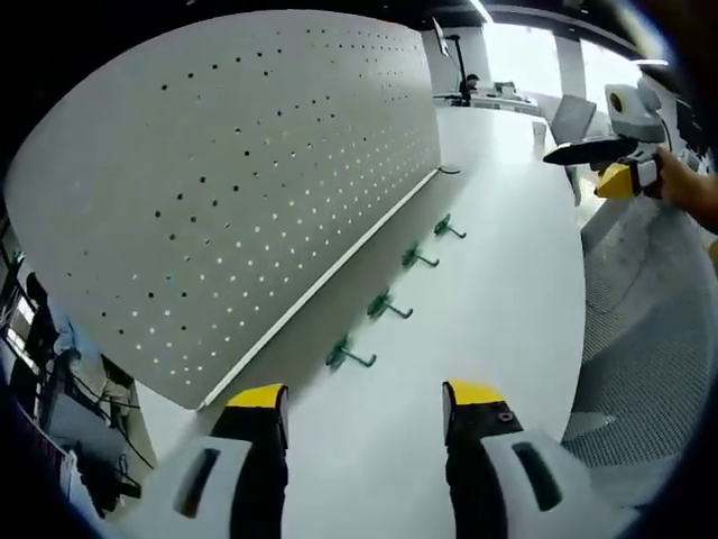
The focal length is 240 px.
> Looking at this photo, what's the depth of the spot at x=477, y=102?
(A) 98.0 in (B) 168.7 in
A
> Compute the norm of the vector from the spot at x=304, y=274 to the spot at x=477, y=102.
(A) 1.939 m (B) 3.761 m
B
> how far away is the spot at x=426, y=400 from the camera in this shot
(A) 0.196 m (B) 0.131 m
A
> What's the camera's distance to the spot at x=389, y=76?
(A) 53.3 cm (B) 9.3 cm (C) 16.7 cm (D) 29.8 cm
D
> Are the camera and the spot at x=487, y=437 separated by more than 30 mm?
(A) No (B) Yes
B
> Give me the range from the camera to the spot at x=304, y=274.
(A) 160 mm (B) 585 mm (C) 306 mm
C
